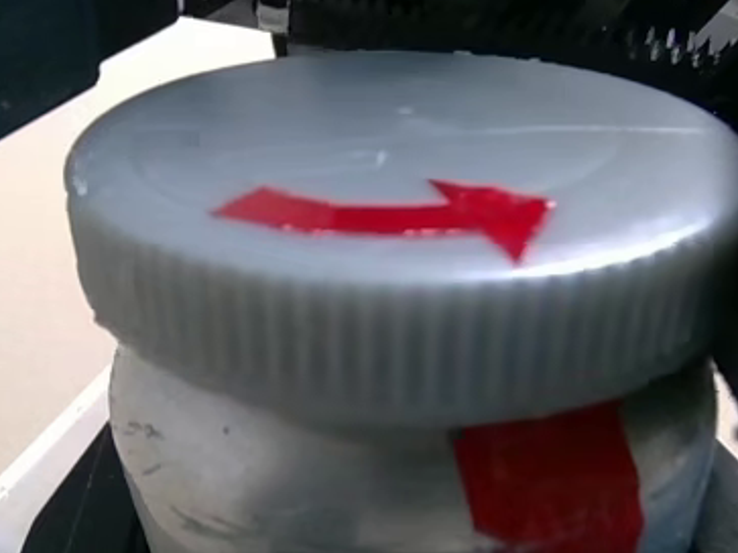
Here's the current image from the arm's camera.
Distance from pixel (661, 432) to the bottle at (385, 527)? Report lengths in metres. 0.025 m.
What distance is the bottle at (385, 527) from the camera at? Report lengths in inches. 2.5 in.
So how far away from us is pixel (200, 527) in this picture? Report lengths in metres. 0.070 m.
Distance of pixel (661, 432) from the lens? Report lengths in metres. 0.068 m.
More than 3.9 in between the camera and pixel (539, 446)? No.
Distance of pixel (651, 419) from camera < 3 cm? No.
